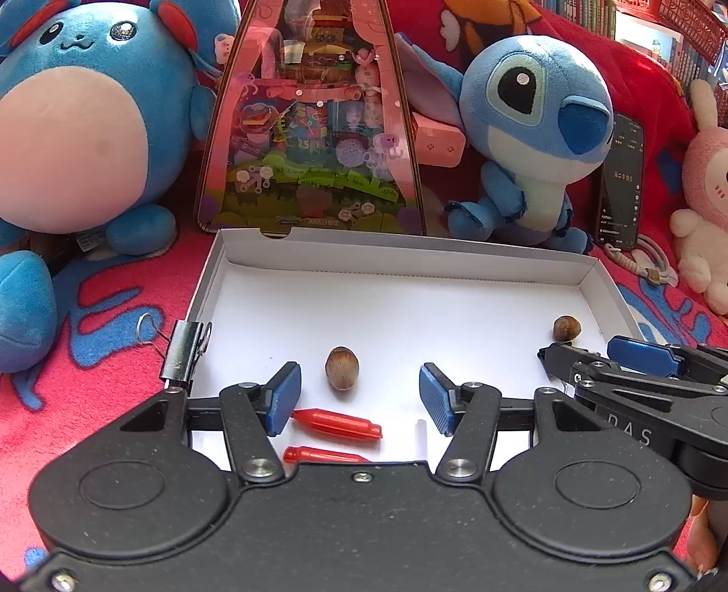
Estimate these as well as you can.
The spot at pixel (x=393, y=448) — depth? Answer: 16.0 centimeters
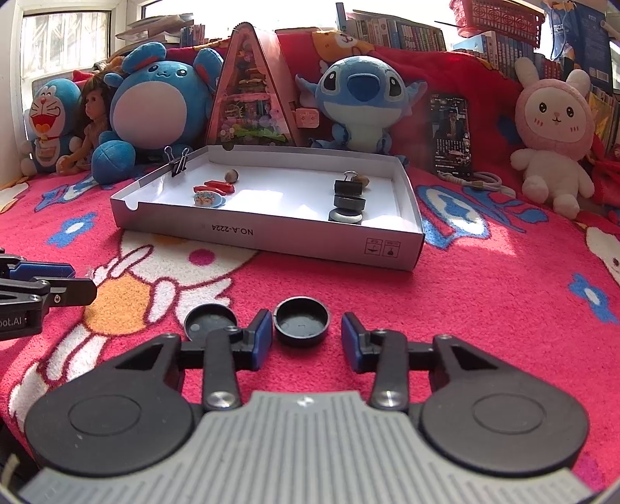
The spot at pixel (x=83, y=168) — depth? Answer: 47.7 centimeters
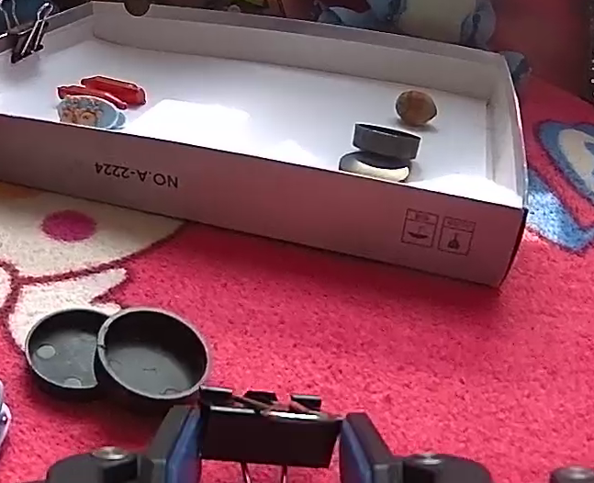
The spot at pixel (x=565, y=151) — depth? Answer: 38.0 centimeters
